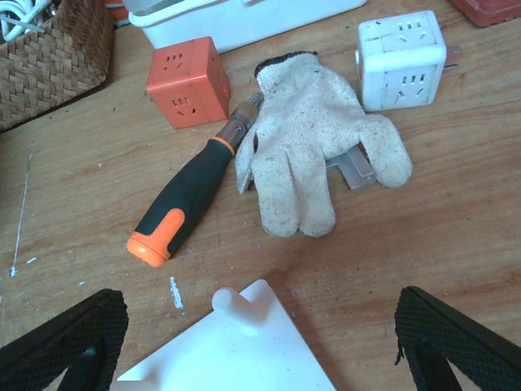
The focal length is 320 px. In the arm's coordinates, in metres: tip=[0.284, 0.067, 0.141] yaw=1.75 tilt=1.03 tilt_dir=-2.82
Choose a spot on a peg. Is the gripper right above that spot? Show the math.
Peg: pixel (229, 302)
Where the gripper would land: (305, 345)
Error right in the image ≈ -0.028 m
Error up in the image ≈ 0.013 m
Image right, in the arm's axes = (cos(yaw), sin(yaw)) = (cos(1.75), sin(1.75)) = (-0.178, 0.984)
Image up, in the arm's axes = (-sin(yaw), cos(yaw)) = (-0.984, -0.178)
Move = error right × image right + error up × image up = -0.028 × (-0.178, 0.984) + 0.013 × (-0.984, -0.178) = (-0.008, -0.030) m
Target = tip + move = (0.284, 0.067) + (-0.008, -0.030) = (0.276, 0.037) m
Distance to move = √((-0.008)² + (-0.030)²) = 0.031 m
Lined up (within 0.02 m)? 0.031 ≥ 0.02, so no
